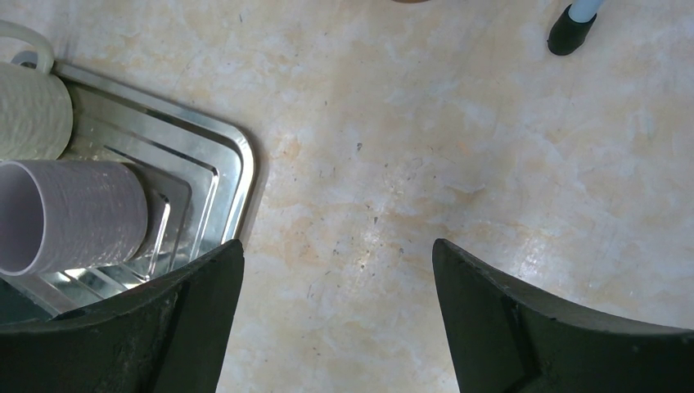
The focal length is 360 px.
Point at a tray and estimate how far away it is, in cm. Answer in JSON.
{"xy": [187, 151], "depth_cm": 32.3}
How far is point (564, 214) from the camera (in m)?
0.22
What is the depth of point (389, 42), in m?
0.26
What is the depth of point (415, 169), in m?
0.26
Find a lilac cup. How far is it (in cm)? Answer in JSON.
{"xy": [73, 202], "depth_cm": 27.6}
